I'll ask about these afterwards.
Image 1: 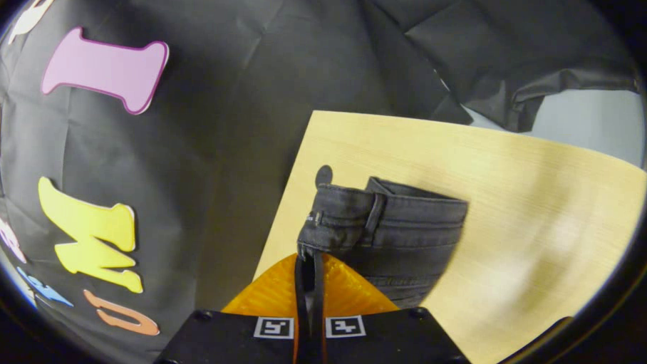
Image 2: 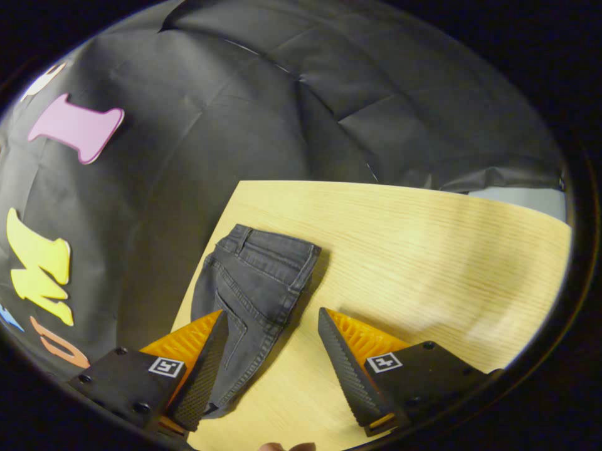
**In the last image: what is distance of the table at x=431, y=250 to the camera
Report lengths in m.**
Its depth is about 0.131 m.

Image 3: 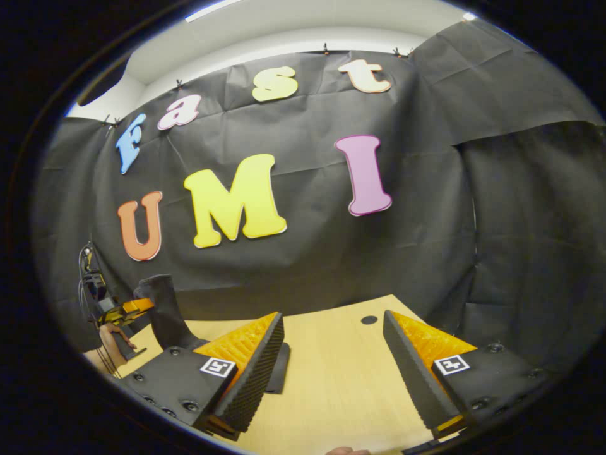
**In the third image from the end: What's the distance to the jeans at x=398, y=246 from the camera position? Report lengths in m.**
Depth: 0.178 m.

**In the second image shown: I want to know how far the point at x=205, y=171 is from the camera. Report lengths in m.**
Depth: 0.442 m.

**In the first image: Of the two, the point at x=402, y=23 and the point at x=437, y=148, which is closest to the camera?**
The point at x=437, y=148, it seems.

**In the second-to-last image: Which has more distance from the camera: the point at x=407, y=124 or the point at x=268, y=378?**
The point at x=407, y=124, I'd say.

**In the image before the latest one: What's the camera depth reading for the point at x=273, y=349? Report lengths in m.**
Looks like 0.183 m.

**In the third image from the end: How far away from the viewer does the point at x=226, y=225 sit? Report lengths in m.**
Close to 0.494 m.

